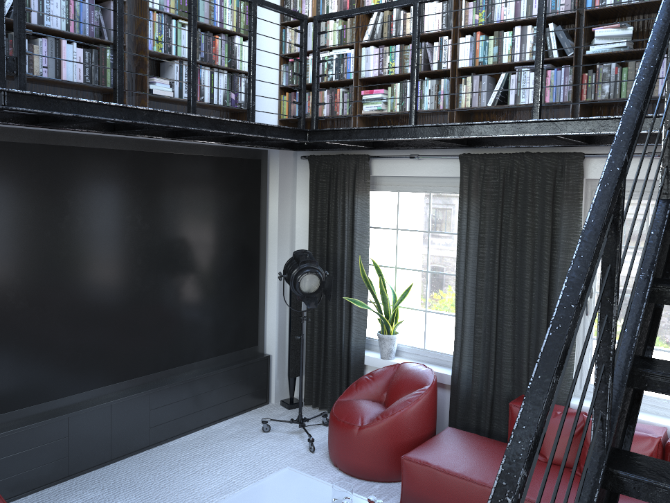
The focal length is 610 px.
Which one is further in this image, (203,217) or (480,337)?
(203,217)

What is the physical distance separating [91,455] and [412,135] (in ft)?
10.6

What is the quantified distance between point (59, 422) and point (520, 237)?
352 cm

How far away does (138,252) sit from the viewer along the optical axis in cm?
473

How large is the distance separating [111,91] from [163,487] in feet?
8.95

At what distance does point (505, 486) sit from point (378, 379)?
4181 mm

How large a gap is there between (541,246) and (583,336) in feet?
2.45

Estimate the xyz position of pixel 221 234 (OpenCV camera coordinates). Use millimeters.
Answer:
(-993, -150, 5387)

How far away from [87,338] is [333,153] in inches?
103

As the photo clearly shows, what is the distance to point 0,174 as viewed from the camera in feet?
12.7

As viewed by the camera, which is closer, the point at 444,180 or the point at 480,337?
the point at 480,337

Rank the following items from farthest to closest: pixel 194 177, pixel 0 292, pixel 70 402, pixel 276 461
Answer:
1. pixel 194 177
2. pixel 276 461
3. pixel 70 402
4. pixel 0 292

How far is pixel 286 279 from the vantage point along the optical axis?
199 inches

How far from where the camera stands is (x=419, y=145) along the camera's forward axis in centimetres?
502

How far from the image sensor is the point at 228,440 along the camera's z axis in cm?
508

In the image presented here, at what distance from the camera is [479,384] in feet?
15.7

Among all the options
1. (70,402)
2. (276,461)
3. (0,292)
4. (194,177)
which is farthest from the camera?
(194,177)

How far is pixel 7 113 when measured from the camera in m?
3.72

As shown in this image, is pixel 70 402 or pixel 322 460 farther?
pixel 322 460

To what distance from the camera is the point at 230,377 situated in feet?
18.1

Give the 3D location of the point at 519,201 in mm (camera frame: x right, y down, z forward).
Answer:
(1358, -365, 4496)

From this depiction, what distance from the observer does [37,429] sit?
416 centimetres

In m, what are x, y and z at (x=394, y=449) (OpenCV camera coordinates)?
(0.42, 1.40, 4.39)
